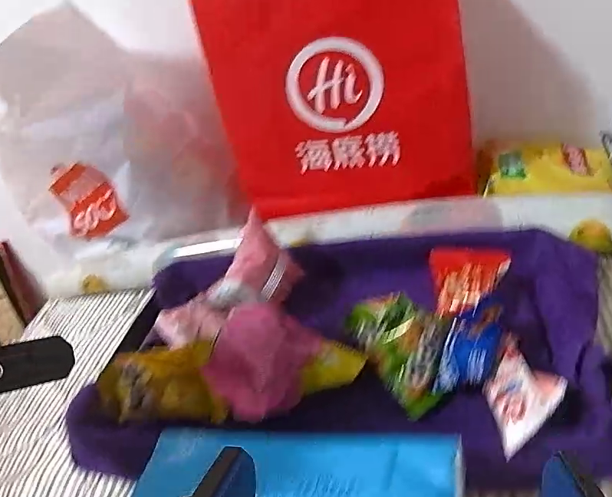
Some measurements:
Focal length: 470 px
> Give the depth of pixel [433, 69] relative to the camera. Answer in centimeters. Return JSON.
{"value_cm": 35.9}
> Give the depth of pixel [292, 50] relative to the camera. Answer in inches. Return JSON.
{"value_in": 15.2}
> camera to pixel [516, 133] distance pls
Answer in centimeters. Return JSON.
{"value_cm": 47.3}
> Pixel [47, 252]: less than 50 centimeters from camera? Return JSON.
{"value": false}
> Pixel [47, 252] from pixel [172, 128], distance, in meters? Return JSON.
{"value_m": 0.442}
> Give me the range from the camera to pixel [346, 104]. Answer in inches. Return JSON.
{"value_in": 15.7}
